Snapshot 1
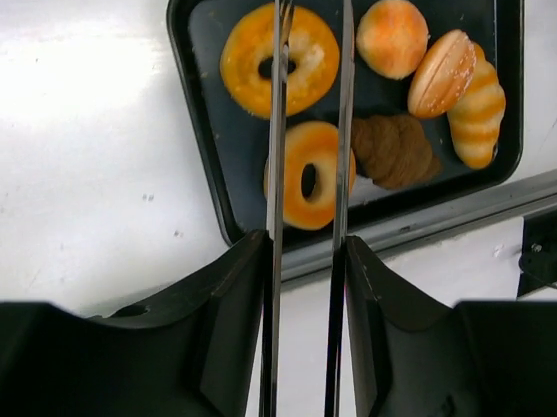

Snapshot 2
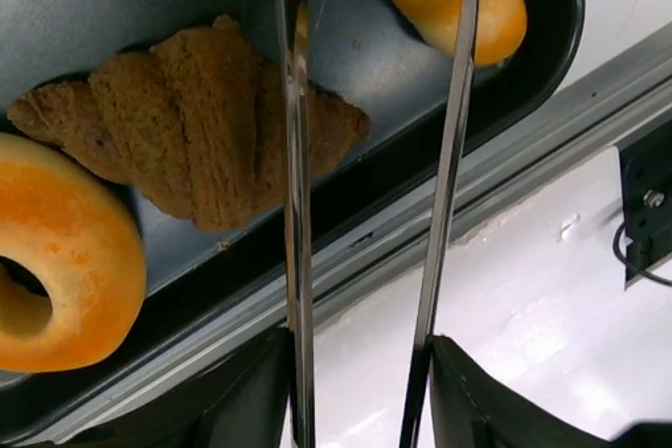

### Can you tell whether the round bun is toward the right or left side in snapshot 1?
right

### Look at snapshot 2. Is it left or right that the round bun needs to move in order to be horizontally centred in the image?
right

